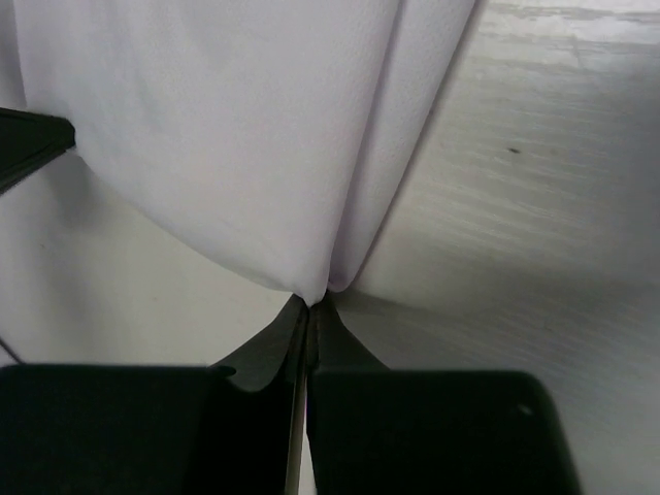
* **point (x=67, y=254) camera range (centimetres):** 28.0
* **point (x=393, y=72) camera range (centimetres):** 10.3
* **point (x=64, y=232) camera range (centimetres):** 27.2
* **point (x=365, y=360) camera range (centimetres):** 8.3
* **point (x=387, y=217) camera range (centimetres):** 12.2
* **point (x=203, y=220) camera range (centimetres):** 16.9
